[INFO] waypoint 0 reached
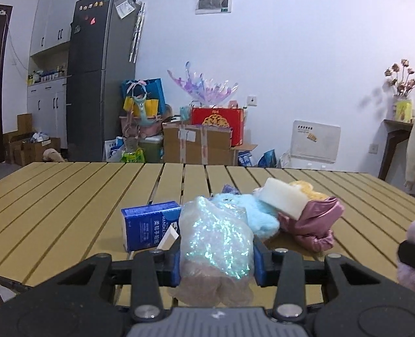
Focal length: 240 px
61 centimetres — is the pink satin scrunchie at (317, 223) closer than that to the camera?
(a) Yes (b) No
a

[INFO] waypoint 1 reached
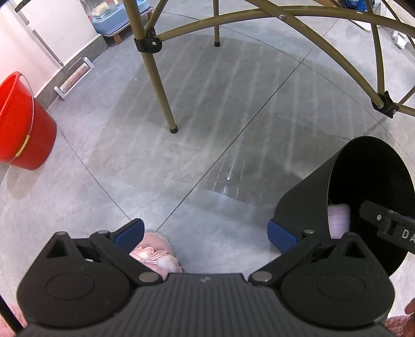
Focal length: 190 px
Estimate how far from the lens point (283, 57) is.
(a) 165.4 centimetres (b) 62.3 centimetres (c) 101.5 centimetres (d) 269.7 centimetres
b

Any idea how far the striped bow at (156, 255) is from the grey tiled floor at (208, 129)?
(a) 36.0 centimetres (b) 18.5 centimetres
a

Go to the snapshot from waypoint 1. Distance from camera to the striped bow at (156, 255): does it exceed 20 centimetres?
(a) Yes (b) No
a

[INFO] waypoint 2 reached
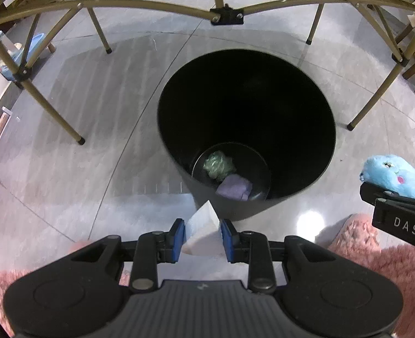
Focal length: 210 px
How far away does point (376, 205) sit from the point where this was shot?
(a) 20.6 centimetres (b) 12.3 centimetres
b

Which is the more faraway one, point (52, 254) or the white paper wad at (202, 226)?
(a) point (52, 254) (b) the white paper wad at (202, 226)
a

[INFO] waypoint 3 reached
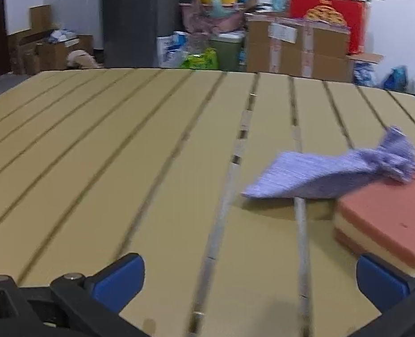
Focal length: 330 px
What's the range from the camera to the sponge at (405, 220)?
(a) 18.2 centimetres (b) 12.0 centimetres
a

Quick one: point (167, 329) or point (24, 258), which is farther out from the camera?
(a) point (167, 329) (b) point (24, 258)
b

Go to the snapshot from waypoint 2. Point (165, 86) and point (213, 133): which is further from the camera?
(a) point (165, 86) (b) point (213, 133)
b

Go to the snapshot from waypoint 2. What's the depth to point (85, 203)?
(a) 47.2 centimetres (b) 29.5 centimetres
a

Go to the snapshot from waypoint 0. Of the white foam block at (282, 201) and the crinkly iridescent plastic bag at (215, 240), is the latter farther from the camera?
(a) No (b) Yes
a

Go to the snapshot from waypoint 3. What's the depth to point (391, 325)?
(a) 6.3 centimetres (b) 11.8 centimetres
a

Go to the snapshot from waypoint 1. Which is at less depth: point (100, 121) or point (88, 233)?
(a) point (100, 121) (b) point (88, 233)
b

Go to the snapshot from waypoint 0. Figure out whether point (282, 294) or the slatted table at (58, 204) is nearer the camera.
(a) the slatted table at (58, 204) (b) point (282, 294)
b

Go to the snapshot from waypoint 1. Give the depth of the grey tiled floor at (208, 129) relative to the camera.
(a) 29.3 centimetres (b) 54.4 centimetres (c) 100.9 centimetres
b

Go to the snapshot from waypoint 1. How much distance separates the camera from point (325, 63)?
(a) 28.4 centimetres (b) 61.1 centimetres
b

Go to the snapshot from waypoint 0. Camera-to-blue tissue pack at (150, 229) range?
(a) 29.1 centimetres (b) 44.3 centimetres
a

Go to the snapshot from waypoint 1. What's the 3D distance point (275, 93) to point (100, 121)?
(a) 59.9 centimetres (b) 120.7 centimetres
a

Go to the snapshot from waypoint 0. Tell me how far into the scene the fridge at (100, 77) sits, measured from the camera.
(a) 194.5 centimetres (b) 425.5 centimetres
a

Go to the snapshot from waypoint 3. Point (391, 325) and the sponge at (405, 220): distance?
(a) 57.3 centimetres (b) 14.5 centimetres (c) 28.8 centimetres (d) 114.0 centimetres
b

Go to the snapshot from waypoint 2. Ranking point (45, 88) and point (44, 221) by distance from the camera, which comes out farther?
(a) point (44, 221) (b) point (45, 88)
b

